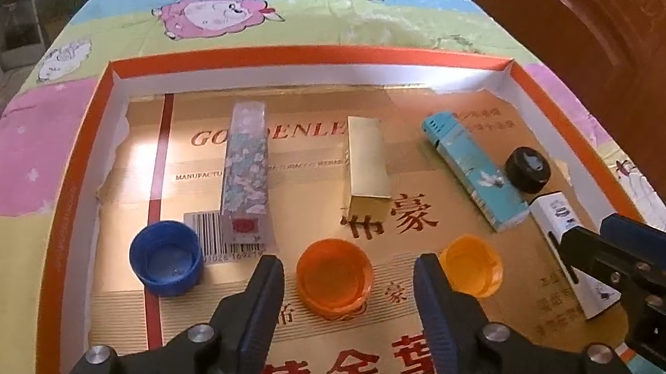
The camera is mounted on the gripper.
**Which has fewer pixel columns between it and the image's left edge: the small orange cap seen at (333, 269) or the blue cap seen at (167, 259)?**
the blue cap

**With x growing to the right, is centre_x minus the blue cap seen at (167, 259)'s x greater than zero?**
yes

